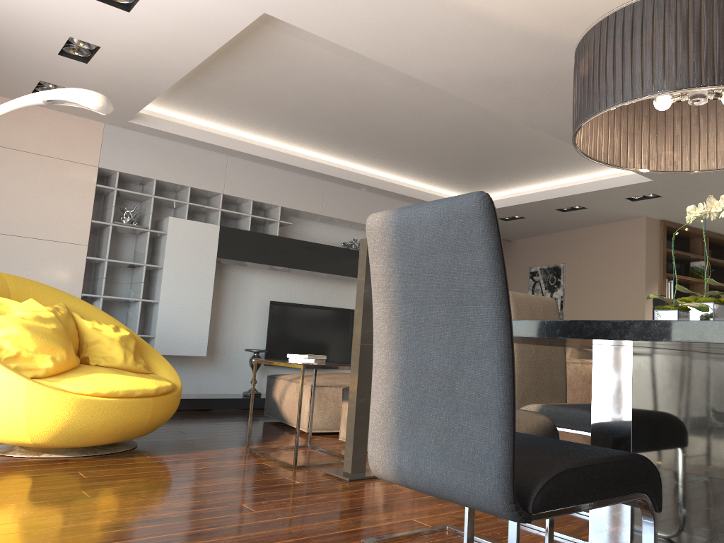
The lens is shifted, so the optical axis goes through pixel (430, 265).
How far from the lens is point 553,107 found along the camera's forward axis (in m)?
4.59

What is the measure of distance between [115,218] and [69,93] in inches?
131

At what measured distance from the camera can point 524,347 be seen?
2734mm

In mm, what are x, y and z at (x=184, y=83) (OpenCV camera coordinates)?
(-1970, -1464, 4996)

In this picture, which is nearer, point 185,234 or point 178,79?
point 178,79

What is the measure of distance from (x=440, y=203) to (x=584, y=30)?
2739 millimetres

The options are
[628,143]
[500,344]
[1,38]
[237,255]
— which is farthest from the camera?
[237,255]

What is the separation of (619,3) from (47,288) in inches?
155

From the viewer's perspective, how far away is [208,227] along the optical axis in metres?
6.06

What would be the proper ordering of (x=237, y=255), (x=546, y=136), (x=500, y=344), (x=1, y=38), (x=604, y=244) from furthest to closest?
(x=604, y=244) → (x=237, y=255) → (x=546, y=136) → (x=1, y=38) → (x=500, y=344)

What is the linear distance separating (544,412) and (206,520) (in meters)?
1.35

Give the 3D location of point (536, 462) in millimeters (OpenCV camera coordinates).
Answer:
(199, 370, 1169)

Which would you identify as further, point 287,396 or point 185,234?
point 185,234

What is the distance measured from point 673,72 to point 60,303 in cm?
396

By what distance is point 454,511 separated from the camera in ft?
8.76

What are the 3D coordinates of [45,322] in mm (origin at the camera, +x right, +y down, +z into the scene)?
(-2144, 316, 3464)

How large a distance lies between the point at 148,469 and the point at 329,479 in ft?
3.00

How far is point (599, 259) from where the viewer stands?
8382 mm

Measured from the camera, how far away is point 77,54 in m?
4.19

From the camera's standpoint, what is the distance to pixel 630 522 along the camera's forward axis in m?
1.54

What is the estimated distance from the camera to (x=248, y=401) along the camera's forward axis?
6.11 metres

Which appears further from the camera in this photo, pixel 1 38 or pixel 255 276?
pixel 255 276

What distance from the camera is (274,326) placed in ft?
22.1
